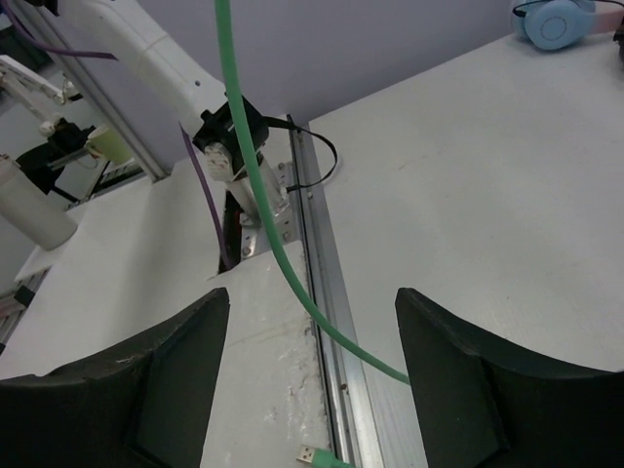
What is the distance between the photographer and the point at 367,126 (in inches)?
25.38

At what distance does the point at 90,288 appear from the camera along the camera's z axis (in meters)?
0.619

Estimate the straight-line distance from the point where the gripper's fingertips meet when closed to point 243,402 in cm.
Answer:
25.8

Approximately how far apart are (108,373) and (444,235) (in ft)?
1.278

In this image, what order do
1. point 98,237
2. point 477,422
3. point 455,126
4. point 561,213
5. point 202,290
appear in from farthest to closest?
point 98,237, point 455,126, point 202,290, point 561,213, point 477,422

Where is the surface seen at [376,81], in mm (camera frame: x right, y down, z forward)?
(118, -306, 752)

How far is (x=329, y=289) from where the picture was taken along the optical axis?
425 millimetres

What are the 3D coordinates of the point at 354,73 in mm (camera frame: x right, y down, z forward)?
(73, -316, 739)

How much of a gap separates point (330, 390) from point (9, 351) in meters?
0.544

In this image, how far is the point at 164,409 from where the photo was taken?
0.285 ft

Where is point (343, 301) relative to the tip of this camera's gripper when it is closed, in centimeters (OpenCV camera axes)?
(3.0, 4.5, 25.7)

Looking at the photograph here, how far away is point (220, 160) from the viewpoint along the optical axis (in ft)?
1.543

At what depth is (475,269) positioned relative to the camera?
0.371m

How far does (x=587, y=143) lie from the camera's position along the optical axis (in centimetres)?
42.9

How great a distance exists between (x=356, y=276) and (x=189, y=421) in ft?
1.082

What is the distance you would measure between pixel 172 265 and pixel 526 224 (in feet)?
1.540

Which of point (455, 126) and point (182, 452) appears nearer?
point (182, 452)

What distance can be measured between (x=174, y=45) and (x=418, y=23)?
1.516 feet

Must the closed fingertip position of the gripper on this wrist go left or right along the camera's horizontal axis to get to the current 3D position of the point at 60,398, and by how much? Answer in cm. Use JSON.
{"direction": "left", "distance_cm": 3.3}

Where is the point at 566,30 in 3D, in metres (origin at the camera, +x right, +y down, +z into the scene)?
(0.361, -0.297, 0.547)

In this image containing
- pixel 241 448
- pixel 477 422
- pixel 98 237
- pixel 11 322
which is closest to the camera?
pixel 477 422

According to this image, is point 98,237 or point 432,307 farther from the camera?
point 98,237

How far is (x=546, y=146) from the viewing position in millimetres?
450

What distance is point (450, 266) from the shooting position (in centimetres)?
38.4

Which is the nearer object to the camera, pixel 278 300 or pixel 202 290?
pixel 278 300

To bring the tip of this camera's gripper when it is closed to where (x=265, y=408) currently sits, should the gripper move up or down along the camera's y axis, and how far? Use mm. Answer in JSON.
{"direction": "down", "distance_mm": 133}
